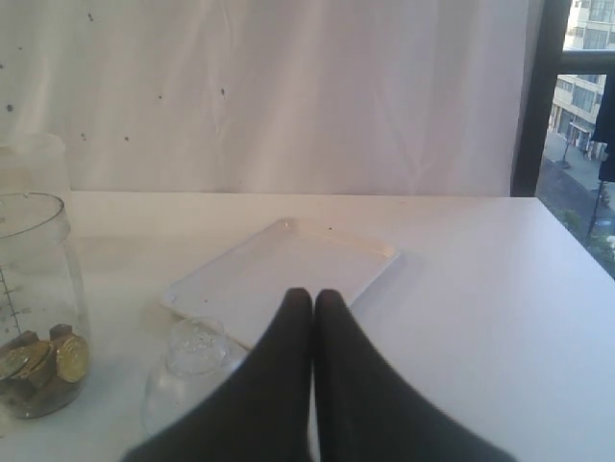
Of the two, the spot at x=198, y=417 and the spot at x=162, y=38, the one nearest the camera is the spot at x=198, y=417.
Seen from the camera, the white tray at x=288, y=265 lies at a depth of 554 millimeters.
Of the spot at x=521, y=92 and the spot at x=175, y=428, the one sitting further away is the spot at x=521, y=92.
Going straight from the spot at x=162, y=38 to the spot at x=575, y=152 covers 2443 millimeters.
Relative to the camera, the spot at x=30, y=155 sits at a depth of 552 millimeters.
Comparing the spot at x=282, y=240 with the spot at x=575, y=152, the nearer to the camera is the spot at x=282, y=240.
